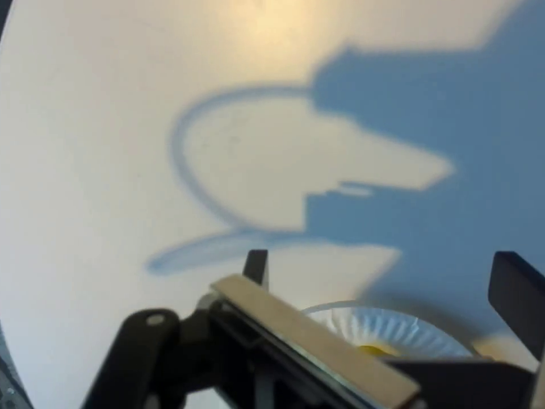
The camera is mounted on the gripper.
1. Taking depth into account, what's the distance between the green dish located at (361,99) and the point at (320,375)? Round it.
I can't spot any green dish.
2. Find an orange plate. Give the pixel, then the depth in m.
I can't see the orange plate here.
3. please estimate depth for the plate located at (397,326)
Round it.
It's roughly 0.30 m from the lens.
